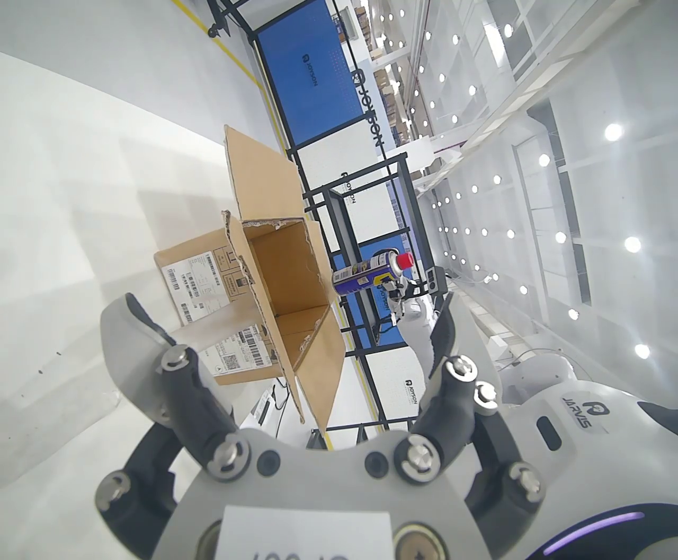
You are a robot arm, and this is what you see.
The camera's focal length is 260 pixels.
Prompt: Calculate the distance from the box located at (275, 287) to pixel (229, 283). [centimetres] Return JSON.
Response: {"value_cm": 31.8}

Prompt: Calculate the distance from pixel (475, 192) to pixel (360, 385). [centimetres] Return JSON.
Response: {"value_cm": 475.6}

Prompt: Calculate the distance from pixel (125, 454) to pixel (435, 430). [centimetres] Return JSON.
Response: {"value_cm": 35.9}

Prompt: Calculate the distance from pixel (331, 171) to pixel (240, 262). [centimetres] Return JSON.
Response: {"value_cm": 326.1}

